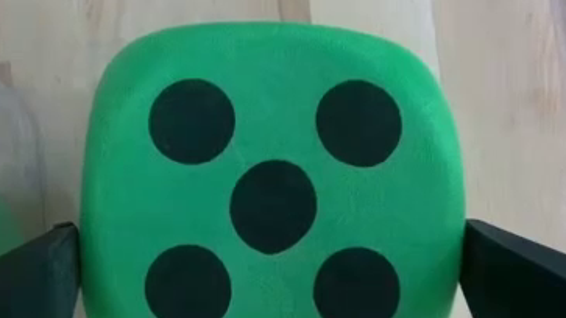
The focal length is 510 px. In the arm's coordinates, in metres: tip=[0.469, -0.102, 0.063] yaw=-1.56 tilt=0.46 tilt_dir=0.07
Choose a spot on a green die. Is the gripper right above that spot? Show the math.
Green die: at (273, 209)
Spot straight below the gripper: (279, 255)
Gap right in the picture: about -0.002 m
Gap up in the picture: about 0.010 m
Picture right, in the arm's axes = (cos(yaw), sin(yaw)) = (cos(-1.56), sin(-1.56)) = (0.011, -1.000)
Picture up, in the arm's axes = (-sin(yaw), cos(yaw)) = (1.000, 0.011)
Move = gap right * picture right + gap up * picture up = -0.002 * (0.011, -1.000) + 0.010 * (1.000, 0.011) = (0.010, 0.002) m
Goal = tip + move = (0.469, -0.102) + (0.010, 0.002) = (0.479, -0.100) m
Distance to move = sqrt(0.010^2 + 0.002^2) = 0.010 m
Lined up (within 0.02 m)? 0.010 < 0.02, so yes
